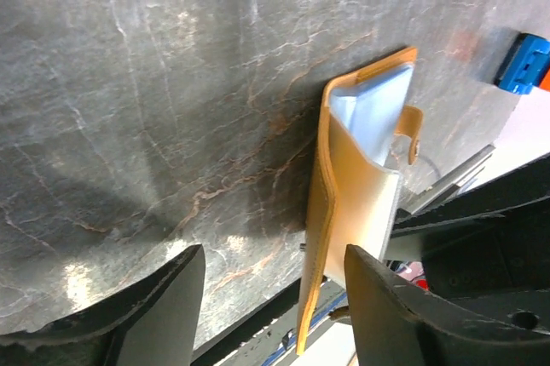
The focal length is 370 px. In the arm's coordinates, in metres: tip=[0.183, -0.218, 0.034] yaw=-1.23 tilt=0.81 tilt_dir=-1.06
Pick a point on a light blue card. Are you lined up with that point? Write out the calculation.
Light blue card: at (372, 102)
Going straight down, the gripper lands at: (225, 215)
Offset right in the image ≈ 0.087 m
Offset up in the image ≈ 0.026 m
Image right, in the arm's axes = (cos(yaw), sin(yaw)) = (cos(-1.23), sin(-1.23)) = (0.334, -0.942)
Image up, in the arm's axes = (-sin(yaw), cos(yaw)) = (0.942, 0.334)
Move = offset right · image right + offset up · image up = 0.087 · (0.334, -0.942) + 0.026 · (0.942, 0.334) = (0.054, -0.073) m
New position = tip + move = (0.183, -0.218) + (0.054, -0.073) = (0.237, -0.291) m
Distance to move = √(0.054² + (-0.073)²) = 0.091 m
Lined up (within 0.02 m)? 0.091 ≥ 0.02, so no
